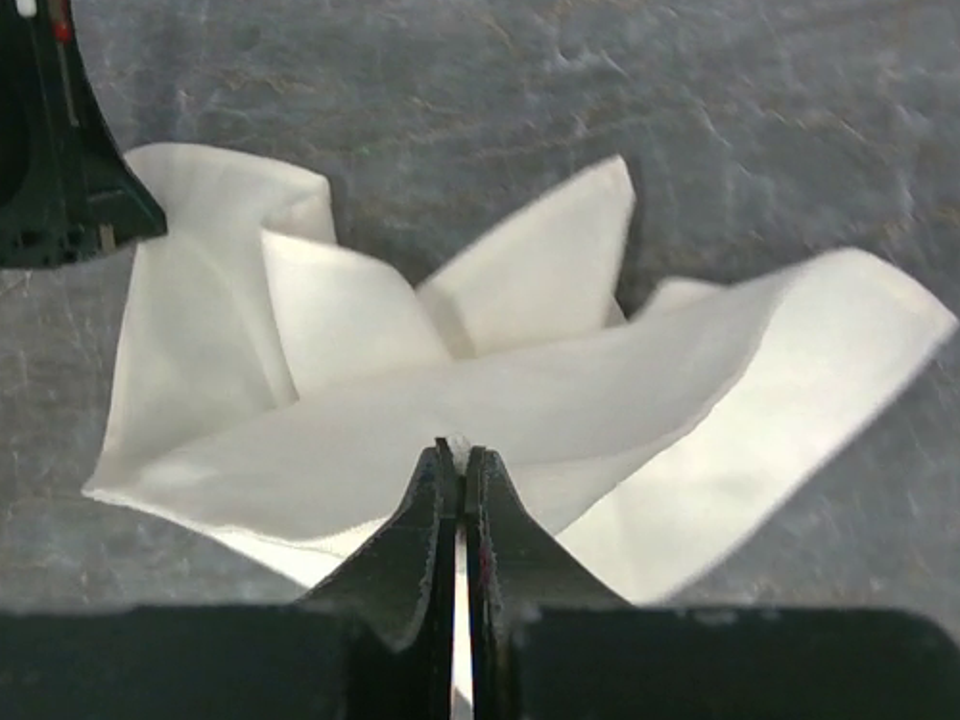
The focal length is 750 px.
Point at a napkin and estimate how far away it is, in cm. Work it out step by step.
Pixel: (288, 373)
Opposite edges: (118, 356), (897, 392)
Span in pixels = sqrt((897 - 118)**2 + (392 - 356)**2) = 780 px
Actual span ~ 35.6 cm
Distance from the camera = focal length * actual span / span in pixels = 750 * 35.6 / 780 = 34.2 cm
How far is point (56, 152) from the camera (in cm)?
26.0
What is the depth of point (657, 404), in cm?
30.1
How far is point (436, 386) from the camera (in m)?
0.330
